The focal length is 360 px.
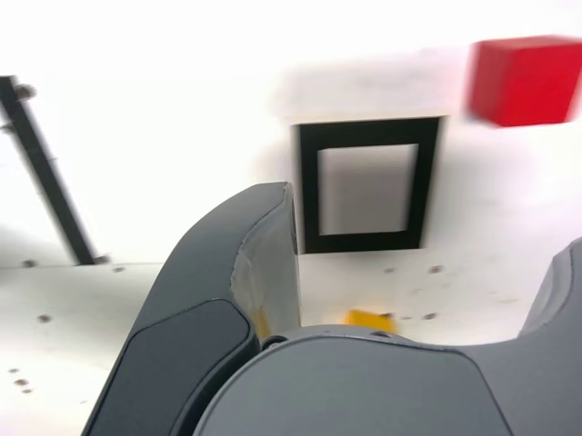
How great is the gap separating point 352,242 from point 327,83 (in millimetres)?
124

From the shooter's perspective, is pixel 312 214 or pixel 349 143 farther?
pixel 312 214

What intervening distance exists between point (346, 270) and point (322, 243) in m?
0.034

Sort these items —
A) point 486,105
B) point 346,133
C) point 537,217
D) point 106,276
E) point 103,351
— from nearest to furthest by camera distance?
1. point 486,105
2. point 346,133
3. point 537,217
4. point 106,276
5. point 103,351

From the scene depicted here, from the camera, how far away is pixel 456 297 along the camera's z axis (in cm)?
31.2

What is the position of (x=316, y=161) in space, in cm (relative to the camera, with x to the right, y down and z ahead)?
(2.0, -4.0, 24.6)

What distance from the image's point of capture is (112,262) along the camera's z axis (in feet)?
0.971

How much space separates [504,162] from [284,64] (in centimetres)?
16.5

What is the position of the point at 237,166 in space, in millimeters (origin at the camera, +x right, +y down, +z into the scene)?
(-35, -36, 249)

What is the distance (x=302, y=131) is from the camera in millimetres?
235

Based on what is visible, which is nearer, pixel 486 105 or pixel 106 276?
pixel 486 105

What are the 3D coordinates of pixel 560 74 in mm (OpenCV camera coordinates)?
(137, -72, 176)

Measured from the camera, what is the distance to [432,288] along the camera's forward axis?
306 mm

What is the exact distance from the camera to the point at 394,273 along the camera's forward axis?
298mm

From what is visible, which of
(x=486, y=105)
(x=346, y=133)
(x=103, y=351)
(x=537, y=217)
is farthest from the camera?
(x=103, y=351)

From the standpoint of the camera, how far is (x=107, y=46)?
210mm

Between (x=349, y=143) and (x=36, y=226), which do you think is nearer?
(x=349, y=143)

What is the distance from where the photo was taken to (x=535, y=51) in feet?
0.563

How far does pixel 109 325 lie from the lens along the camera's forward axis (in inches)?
13.24

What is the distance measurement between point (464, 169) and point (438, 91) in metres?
0.061

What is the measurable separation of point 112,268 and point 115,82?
0.510 feet

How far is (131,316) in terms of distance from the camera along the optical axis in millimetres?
329

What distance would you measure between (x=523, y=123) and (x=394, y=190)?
9.0 centimetres
